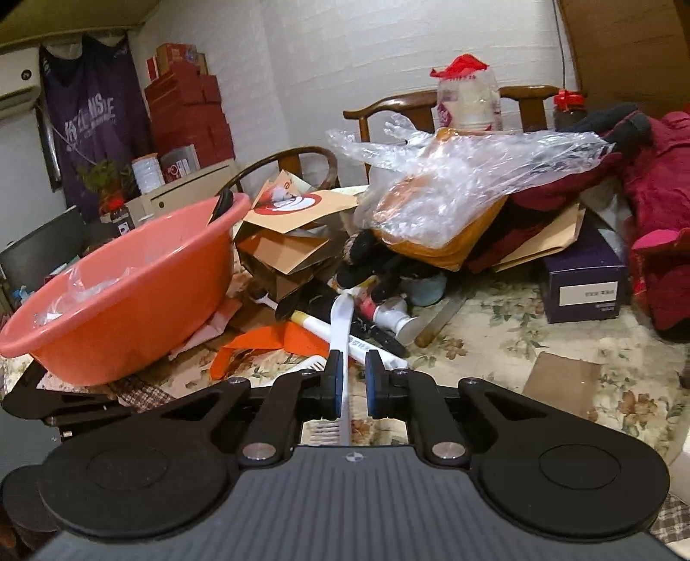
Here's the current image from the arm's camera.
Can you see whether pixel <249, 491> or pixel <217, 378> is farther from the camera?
Pixel <217, 378>.
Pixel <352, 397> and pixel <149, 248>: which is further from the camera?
Pixel <149, 248>.
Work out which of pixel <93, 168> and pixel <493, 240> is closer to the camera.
Pixel <493, 240>.
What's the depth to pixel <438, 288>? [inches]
10.1 inches.
